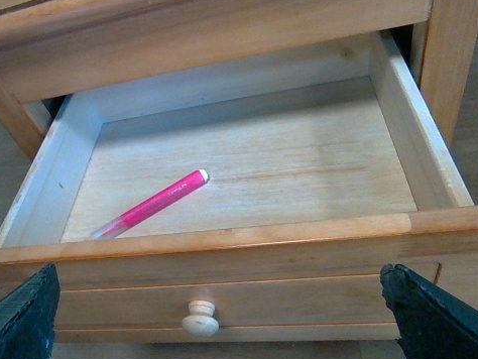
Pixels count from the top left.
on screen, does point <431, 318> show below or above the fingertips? below
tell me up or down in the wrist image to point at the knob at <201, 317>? down
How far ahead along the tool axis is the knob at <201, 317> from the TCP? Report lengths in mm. 111 millimetres
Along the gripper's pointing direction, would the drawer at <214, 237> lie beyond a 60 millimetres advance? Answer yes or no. yes
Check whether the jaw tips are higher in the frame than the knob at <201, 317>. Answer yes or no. yes
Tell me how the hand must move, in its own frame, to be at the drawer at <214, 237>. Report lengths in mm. right 10 millimetres; down 74 millimetres; forward 112 millimetres
